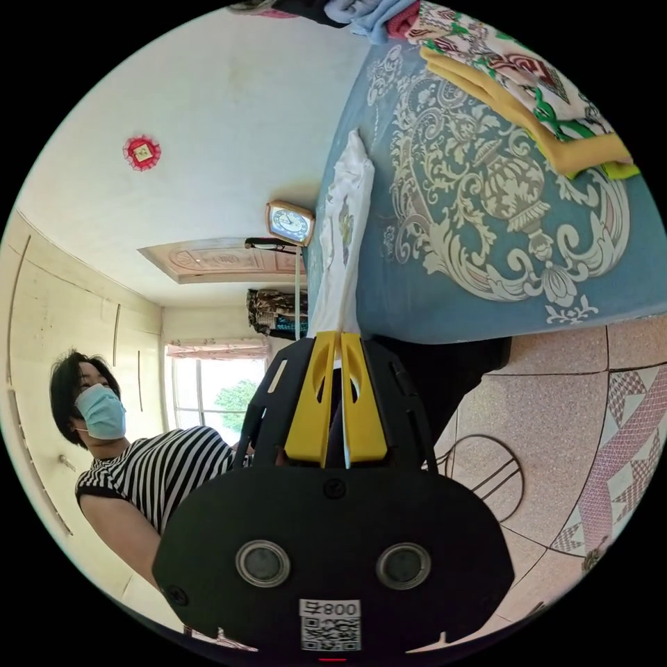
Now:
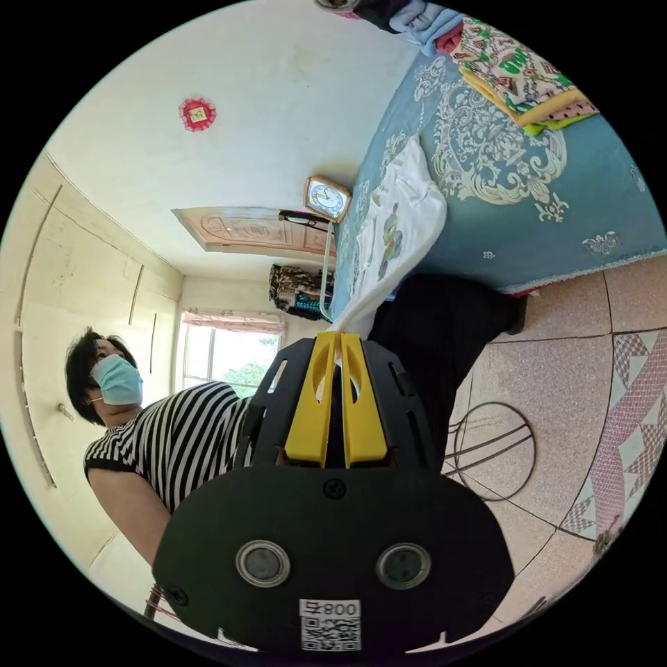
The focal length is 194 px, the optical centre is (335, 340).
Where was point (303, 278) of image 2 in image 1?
[281, 300]
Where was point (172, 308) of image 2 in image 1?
[155, 343]
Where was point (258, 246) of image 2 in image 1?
[230, 274]
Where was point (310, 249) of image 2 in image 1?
[283, 271]
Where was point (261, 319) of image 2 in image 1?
[244, 345]
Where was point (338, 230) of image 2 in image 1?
[306, 252]
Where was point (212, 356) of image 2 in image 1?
[201, 386]
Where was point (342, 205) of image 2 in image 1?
[306, 228]
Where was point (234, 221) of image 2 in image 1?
[202, 252]
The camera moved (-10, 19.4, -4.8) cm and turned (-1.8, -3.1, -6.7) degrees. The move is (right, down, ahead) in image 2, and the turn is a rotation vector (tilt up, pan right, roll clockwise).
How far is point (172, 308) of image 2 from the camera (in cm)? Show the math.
Match in image 1: (155, 343)
Lens distortion: too large to triangulate
Depth by eye ≈ 315.2 cm
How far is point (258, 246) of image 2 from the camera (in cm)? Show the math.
Match in image 1: (230, 274)
Lens distortion: too large to triangulate
Depth by eye ≈ 261.9 cm
